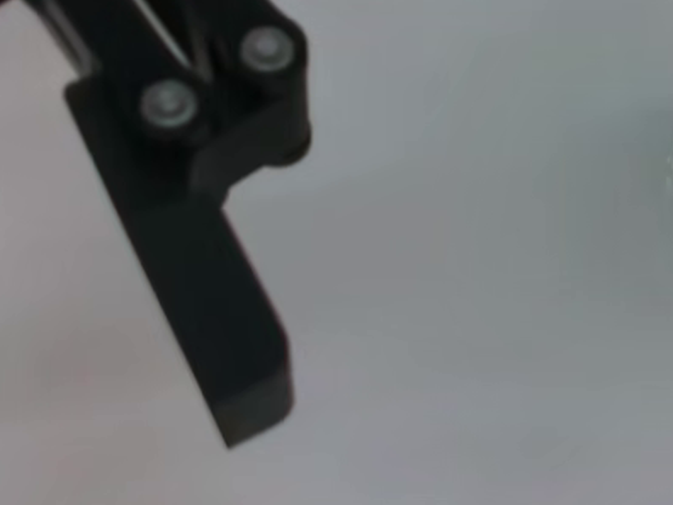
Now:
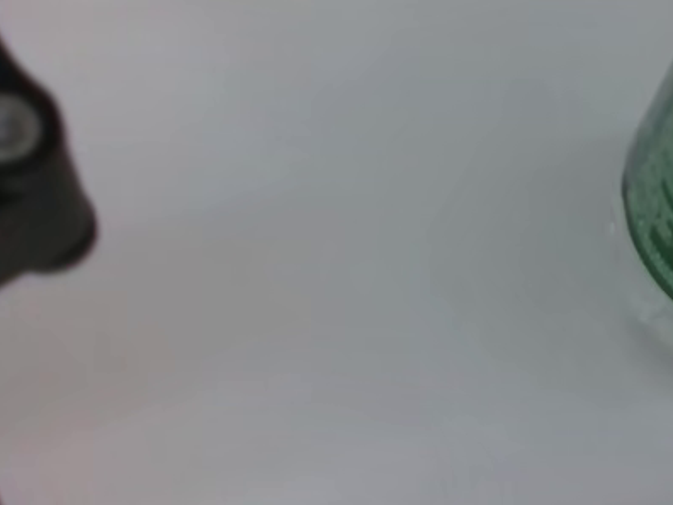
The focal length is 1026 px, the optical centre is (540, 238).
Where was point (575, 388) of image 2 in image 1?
[642, 324]
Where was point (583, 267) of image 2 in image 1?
[645, 220]
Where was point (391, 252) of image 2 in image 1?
[476, 212]
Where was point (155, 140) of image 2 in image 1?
hidden
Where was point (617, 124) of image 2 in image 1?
[670, 94]
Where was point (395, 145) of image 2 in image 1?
[474, 121]
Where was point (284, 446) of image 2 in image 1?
[394, 378]
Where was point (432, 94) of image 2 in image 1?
[504, 75]
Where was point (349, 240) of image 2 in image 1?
[439, 204]
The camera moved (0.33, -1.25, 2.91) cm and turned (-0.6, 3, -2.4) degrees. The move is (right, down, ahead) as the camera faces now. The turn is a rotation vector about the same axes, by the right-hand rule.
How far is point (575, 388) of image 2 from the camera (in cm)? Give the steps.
Match in image 1: (642, 324)
Lens distortion: small
With the camera's turn undone = (642, 324) rotated by (0.6, -3, 2.4) degrees = (584, 316)
Shift in y = 316 - 388 = -72 px
Pixels from centre = 316 - 238 = 78 px
Depth = (focal length * move down - pixels from centre * move ahead) / shift = (1026 * (-1.25) - 78 * 2.91) / (-72) = (-1282.5 - 226.98) / (-72) = -1509.48 / (-72) = 21.0 cm
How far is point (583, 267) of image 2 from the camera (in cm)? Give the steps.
Match in image 1: (645, 220)
Lens distortion: small
With the camera's turn undone = (645, 220) rotated by (0.6, -3, 2.4) degrees = (592, 213)
Shift in y = 213 - 267 = -54 px
Pixels from centre = 213 - 238 = -25 px
Depth = (focal length * move down - pixels from centre * move ahead) / shift = (1026 * (-1.25) - (-25) * 2.91) / (-54) = (-1282.5 - (-72.75)) / (-54) = -1209.75 / (-54) = 22.4 cm
